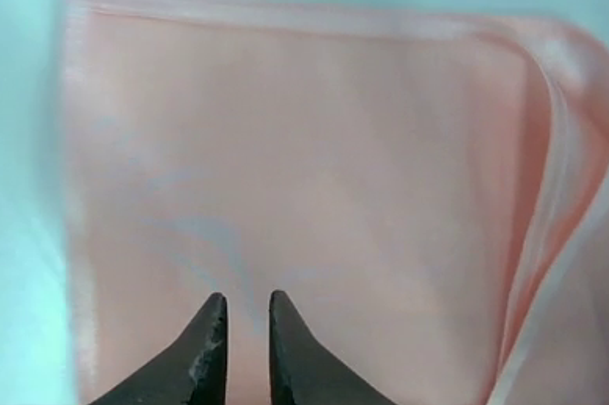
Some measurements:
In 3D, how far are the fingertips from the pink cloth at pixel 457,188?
approx. 12.6 centimeters

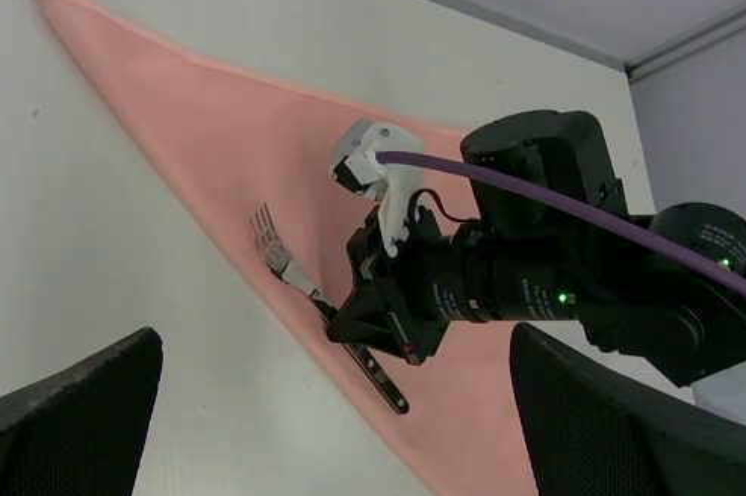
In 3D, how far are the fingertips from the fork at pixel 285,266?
approx. 32.6 centimeters

